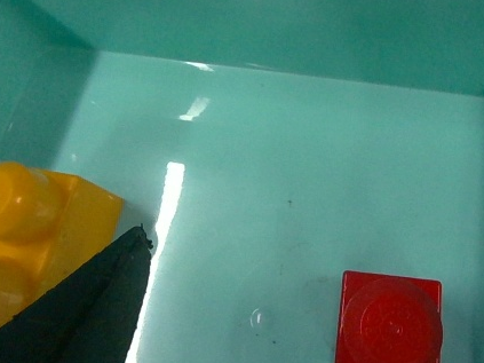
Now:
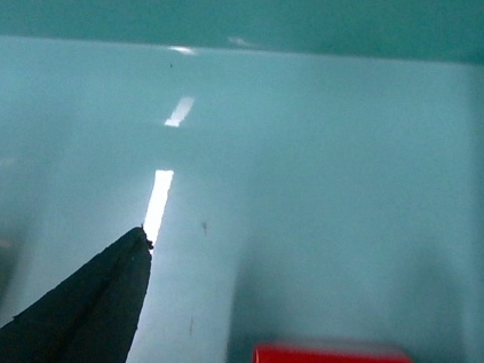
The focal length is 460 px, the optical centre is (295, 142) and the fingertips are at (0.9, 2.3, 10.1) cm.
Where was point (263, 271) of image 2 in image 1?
[330, 235]
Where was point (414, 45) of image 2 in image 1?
[428, 78]
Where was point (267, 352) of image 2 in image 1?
[351, 273]
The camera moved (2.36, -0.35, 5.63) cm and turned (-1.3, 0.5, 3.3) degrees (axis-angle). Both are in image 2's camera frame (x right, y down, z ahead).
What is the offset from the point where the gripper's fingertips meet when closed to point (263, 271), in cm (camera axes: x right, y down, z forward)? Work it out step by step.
In image 1: (330, 235)
Lens distortion: small
With the camera's turn undone = (330, 235) rotated by (1.3, -0.5, -3.3) degrees = (331, 222)
Shift in x = 331 − 263 = 68 px
Pixels from centre = 331 − 295 = 36 px
Depth = (focal length × move right − pixels from centre × move ahead) ÷ shift = (460 × 2.36 − 36 × 5.63) ÷ 68 = (1085.6 − 202.68) ÷ 68 = 882.92 ÷ 68 = 13.0 cm
Right of the camera = (x − centre x) × depth ÷ focal length = (263 − 295) × 13.0 ÷ 460 = -0.9 cm
Down from the camera = (y − centre y) × depth ÷ focal length = (271 − 142) × 13.0 ÷ 460 = 3.6 cm
Offset = (right, down, depth) − fingertips = (-0.9, 3.6, 13.0) − (0.9, 2.3, 10.1) = (-1.8, 1.3, 2.9) cm
If I closed now, would that point be between the fingertips? no
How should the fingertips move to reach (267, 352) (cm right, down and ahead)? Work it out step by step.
In image 1: (351, 273)
Lens distortion: small
With the camera's turn undone = (351, 273) rotated by (1.3, -0.5, -3.3) degrees = (354, 258)
Shift in y = 258 − 352 = -94 px
Pixels from centre = 258 − 142 = 116 px
Depth = (focal length × move down − pixels from centre × move ahead) ÷ shift = (460 × (-0.35) − 116 × 5.63) ÷ (-94) = (-161 − 653.08) ÷ (-94) = -814.08 ÷ (-94) = 8.7 cm
Right of the camera = (x − centre x) × depth ÷ focal length = (267 − 295) × 8.7 ÷ 460 = -0.5 cm
Down from the camera = (y − centre y) × depth ÷ focal length = (352 − 142) × 8.7 ÷ 460 = 4.0 cm
Offset = (right, down, depth) − fingertips = (-0.5, 4.0, 8.7) − (0.9, 2.3, 10.1) = (-1.4, 1.7, -1.4) cm
If I closed now, would that point be between the fingertips? yes
